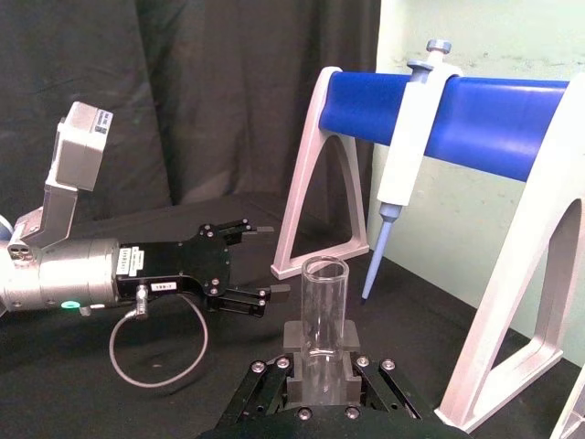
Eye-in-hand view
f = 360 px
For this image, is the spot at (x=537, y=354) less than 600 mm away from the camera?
yes
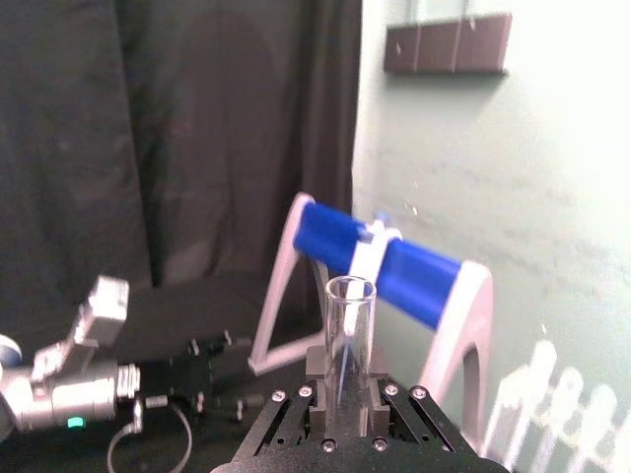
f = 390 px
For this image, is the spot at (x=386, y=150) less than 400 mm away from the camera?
no
